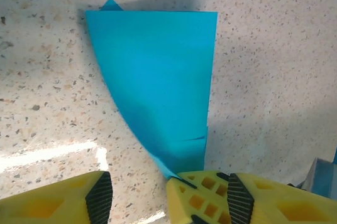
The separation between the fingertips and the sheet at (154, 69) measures 0.097m.
